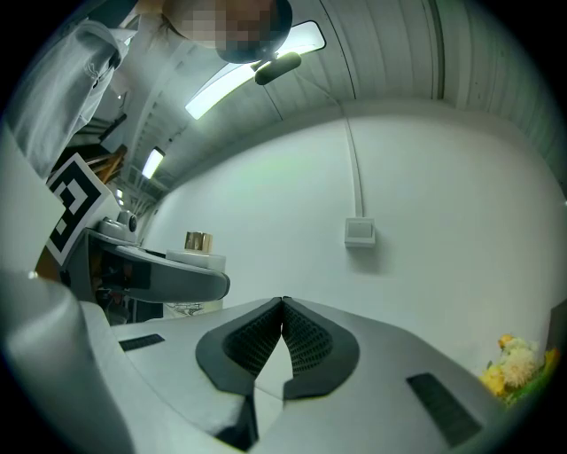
socket (x, y)	(360, 233)
